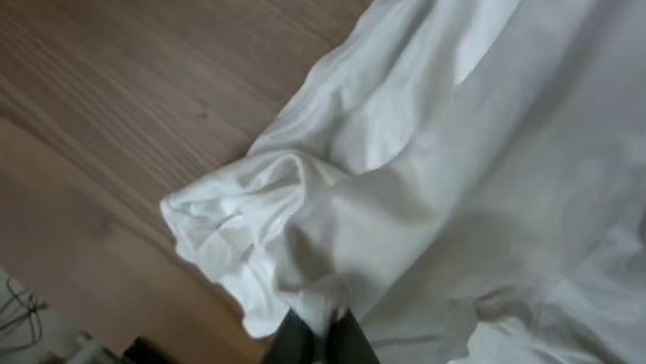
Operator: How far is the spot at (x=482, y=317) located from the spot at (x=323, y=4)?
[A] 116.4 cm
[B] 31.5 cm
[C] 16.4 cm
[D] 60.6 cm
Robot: [C] 16.4 cm
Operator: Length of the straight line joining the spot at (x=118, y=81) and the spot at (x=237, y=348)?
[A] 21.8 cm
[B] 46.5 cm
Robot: [A] 21.8 cm
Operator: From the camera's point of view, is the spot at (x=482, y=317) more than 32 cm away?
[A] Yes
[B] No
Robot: [B] No
